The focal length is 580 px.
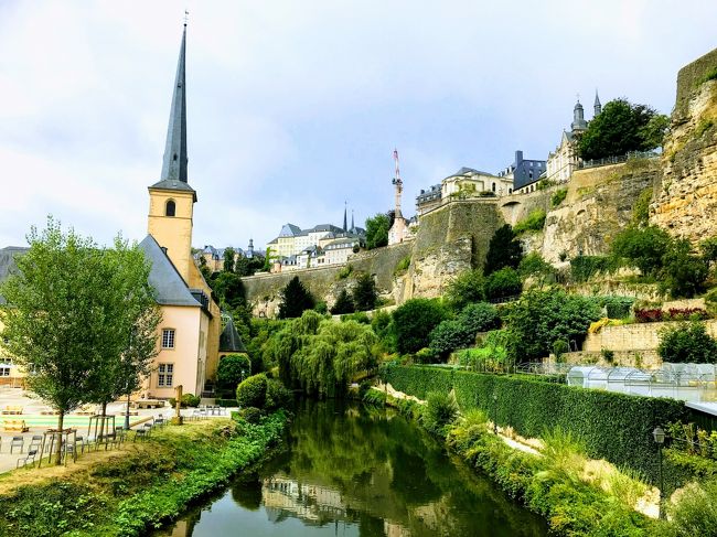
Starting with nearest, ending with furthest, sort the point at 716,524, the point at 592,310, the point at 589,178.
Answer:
1. the point at 716,524
2. the point at 592,310
3. the point at 589,178

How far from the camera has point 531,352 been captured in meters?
28.5

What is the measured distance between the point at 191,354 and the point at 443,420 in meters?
13.3

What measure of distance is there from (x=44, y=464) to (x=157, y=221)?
26.4 m

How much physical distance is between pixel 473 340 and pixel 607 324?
43.1 feet

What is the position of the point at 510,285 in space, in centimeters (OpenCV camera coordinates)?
(1119, 122, 4253)

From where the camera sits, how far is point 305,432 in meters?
27.1

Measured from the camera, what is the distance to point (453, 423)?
83.0 ft

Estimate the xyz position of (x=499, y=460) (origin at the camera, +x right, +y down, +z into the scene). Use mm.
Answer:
(4415, 6026, 18094)

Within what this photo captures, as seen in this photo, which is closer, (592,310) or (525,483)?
(525,483)

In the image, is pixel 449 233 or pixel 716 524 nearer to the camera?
pixel 716 524

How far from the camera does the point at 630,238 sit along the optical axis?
31812 millimetres

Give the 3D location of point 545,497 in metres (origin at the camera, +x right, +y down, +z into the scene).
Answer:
(4.56, 5.60, 14.06)

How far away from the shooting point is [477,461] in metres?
19.8

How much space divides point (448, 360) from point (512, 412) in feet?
62.6

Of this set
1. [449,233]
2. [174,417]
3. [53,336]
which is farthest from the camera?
[449,233]

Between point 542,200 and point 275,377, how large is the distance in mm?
28180

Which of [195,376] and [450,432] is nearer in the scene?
[450,432]

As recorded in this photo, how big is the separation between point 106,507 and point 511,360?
837 inches

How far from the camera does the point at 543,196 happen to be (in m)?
51.8

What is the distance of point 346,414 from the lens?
112 ft

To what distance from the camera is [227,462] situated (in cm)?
1814

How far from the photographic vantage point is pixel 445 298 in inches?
1911
